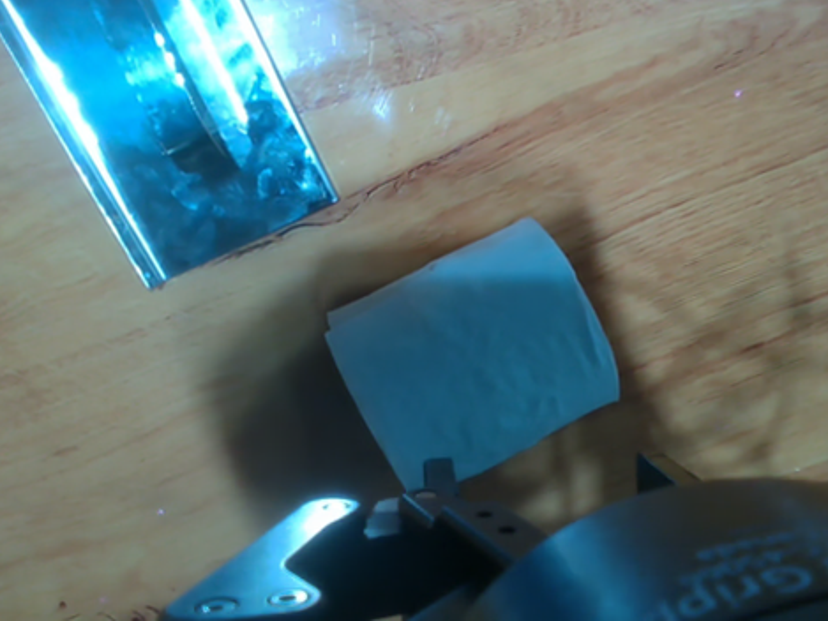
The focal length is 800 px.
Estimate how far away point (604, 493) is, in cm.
46.0
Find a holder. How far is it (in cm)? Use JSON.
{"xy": [159, 129], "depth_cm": 37.5}
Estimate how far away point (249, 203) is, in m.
0.388
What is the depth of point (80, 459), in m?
0.409
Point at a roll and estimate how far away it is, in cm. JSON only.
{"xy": [472, 374], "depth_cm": 33.6}
